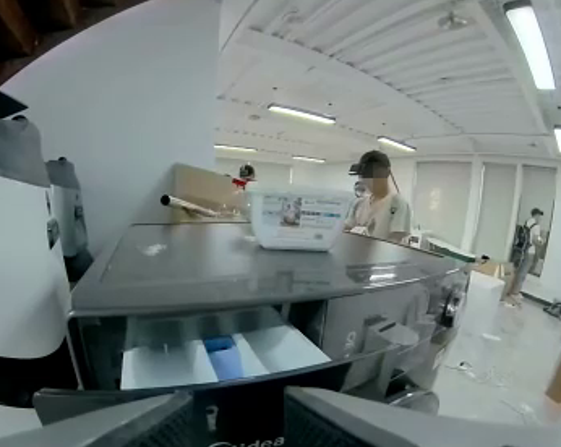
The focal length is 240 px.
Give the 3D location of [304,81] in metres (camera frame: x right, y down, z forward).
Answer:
(0.359, -1.922, 3.208)

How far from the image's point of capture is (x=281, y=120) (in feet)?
14.975

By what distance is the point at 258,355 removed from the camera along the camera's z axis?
19.3 centimetres

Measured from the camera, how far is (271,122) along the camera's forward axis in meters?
4.623

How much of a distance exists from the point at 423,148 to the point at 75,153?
240.60 inches

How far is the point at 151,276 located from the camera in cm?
20.9

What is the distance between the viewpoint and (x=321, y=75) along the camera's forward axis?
3.012 m

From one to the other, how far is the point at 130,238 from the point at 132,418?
39.7cm

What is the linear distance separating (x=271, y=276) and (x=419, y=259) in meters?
0.285

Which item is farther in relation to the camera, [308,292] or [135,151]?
[135,151]

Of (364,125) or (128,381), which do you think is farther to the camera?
(364,125)

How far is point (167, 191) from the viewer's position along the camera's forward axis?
1.449m

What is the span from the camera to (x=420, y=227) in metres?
5.528

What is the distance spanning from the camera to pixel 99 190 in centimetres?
118.5

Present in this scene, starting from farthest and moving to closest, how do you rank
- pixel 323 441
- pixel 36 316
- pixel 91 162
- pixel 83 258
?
pixel 91 162
pixel 83 258
pixel 36 316
pixel 323 441

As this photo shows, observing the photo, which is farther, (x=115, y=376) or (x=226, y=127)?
(x=226, y=127)

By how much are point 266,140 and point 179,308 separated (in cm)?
524.2

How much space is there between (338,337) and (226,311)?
115 millimetres

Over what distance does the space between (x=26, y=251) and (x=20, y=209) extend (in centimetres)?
6.6

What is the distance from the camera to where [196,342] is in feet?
0.575

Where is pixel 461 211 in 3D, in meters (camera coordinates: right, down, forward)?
(3.847, -0.368, 4.824)

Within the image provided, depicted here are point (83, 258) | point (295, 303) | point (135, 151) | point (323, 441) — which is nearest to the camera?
point (323, 441)

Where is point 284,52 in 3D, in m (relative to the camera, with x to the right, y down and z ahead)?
(0.101, -1.909, 2.544)
